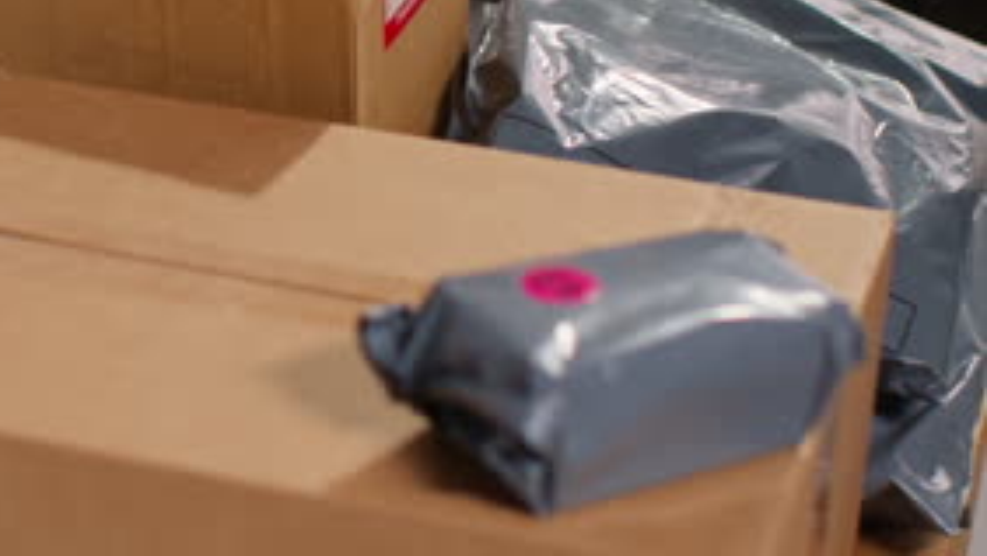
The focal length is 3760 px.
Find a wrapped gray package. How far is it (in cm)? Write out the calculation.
Position in the image: (621, 365)
Endpoints: (386, 382), (862, 344)
Size in pixels = √((862 - 386)² + (382 - 344)²) = 478 px
Real size ≈ 19.7 cm
Depth = focal length · real size / size in pixels = 3760 · 19.7 / 478 = 155.0 cm
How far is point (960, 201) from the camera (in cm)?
190.4
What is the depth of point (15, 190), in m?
1.765
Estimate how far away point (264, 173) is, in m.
1.771
